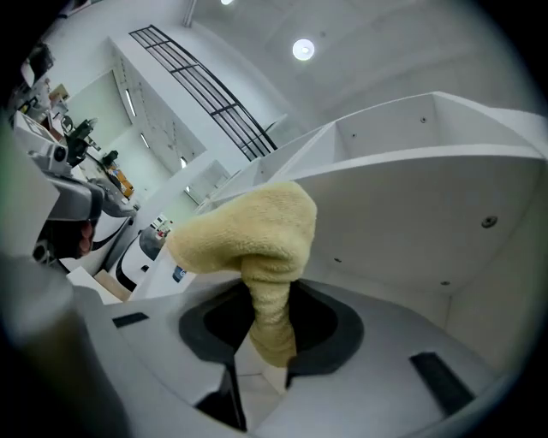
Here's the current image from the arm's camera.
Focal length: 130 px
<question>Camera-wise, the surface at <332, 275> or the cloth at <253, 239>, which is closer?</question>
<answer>The cloth at <253, 239>.</answer>
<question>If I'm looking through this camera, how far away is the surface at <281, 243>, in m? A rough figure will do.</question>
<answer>0.07 m.</answer>
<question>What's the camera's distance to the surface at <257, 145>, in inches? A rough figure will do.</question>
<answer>100 in.</answer>
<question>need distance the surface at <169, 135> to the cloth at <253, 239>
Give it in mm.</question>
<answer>4151 mm.</answer>
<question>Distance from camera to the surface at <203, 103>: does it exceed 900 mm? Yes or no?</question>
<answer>Yes.</answer>
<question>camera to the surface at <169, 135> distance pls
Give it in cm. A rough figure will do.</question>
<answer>246 cm.</answer>
